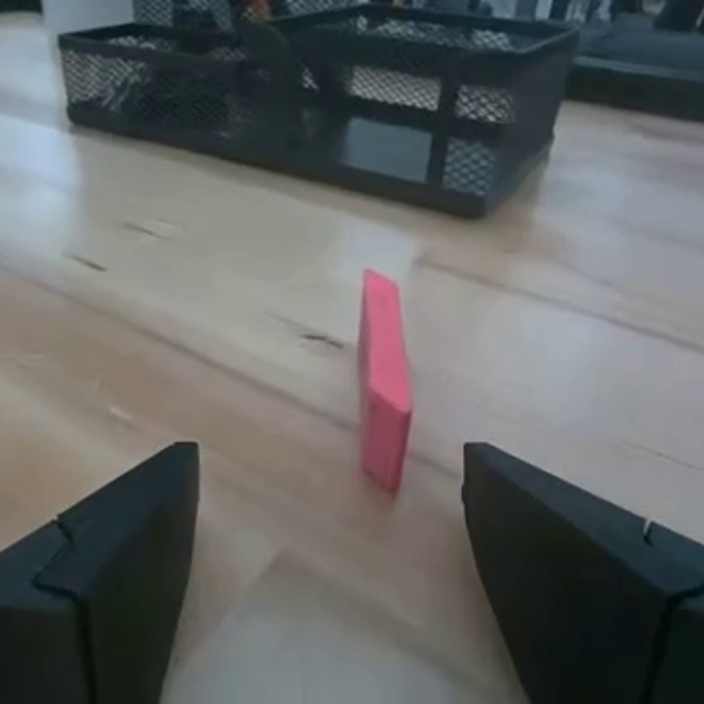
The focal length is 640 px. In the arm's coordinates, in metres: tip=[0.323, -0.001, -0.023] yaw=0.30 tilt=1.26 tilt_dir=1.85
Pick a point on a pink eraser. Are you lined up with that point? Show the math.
Pink eraser: at (392, 351)
Where the gripper would land if it went straight down: (328, 476)
Offset right in the image ≈ 0.011 m
Offset up in the image ≈ 0.019 m
Image right, in the arm's axes = (cos(yaw), sin(yaw)) = (cos(0.30), sin(0.30)) = (0.955, 0.296)
Image up, in the arm's axes = (-sin(yaw), cos(yaw)) = (-0.296, 0.955)
Move = offset right × image right + offset up × image up = 0.011 × (0.955, 0.296) + 0.019 × (-0.296, 0.955) = (0.005, 0.021) m
Goal = tip + move = (0.323, -0.001) + (0.005, 0.021) = (0.328, 0.020) m
Length of the move = √(0.005² + 0.021²) = 0.022 m
Lined up (within 0.02 m)? 0.022 ≥ 0.02, so no
